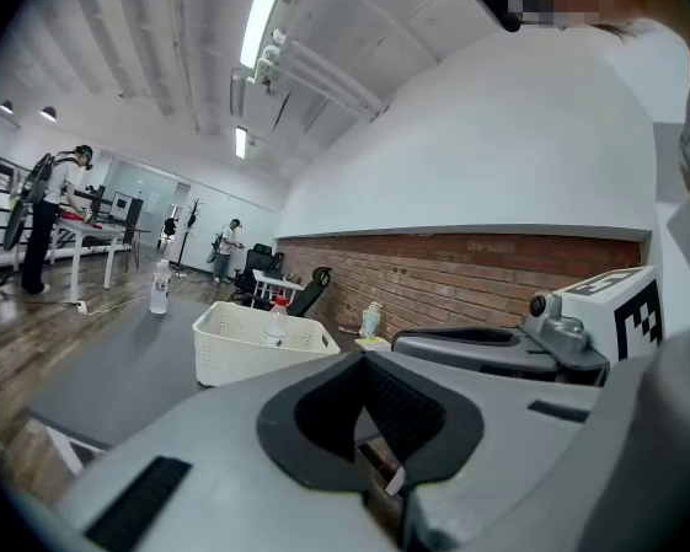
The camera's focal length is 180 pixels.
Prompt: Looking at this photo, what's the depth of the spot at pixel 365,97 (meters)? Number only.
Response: 1.35

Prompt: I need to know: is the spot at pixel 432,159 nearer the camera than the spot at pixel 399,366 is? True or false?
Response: False

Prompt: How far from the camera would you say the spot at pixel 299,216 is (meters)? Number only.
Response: 3.02

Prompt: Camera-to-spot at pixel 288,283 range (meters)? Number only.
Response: 2.37

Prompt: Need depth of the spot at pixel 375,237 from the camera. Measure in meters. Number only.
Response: 1.38

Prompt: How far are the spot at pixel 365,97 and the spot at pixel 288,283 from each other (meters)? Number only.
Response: 2.29

